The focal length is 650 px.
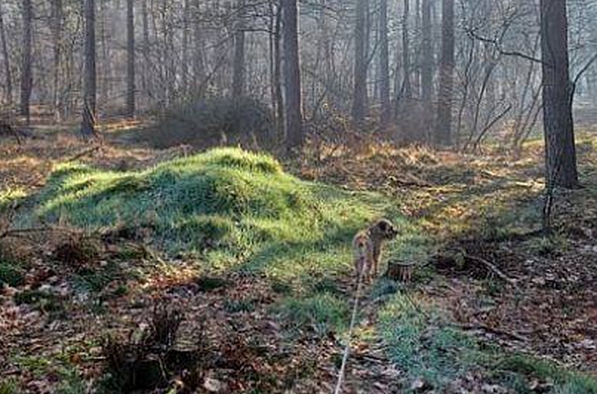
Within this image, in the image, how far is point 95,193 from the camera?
7.02 metres

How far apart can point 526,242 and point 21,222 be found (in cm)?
516

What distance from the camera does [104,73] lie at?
3075 cm

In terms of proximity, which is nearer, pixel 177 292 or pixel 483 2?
pixel 177 292

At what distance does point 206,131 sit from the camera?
47.7 feet

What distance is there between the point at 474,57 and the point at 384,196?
1142cm

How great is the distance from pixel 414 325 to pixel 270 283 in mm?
1317

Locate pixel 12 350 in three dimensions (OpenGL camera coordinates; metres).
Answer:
(-1.66, -0.89, -3.74)

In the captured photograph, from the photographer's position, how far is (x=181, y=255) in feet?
19.3

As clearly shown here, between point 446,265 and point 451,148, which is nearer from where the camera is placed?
point 446,265

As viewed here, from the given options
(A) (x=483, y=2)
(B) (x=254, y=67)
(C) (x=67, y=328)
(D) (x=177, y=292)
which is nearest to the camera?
(C) (x=67, y=328)

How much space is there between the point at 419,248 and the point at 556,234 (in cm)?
143

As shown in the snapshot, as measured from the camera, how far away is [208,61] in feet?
87.7

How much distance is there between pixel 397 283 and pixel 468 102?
798 inches

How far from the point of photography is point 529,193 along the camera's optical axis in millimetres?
9242

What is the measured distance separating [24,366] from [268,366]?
134 centimetres

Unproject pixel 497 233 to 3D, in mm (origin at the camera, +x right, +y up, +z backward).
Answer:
(2076, -367, -7131)

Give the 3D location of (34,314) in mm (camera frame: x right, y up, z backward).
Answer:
(-1772, -789, -4309)

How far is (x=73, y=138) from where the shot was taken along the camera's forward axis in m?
15.9

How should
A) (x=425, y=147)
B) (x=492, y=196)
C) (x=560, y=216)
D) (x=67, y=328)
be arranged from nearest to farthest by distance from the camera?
(x=67, y=328), (x=560, y=216), (x=492, y=196), (x=425, y=147)

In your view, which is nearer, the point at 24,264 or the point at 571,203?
the point at 24,264

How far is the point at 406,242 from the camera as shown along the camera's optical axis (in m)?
6.88

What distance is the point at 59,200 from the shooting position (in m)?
7.02
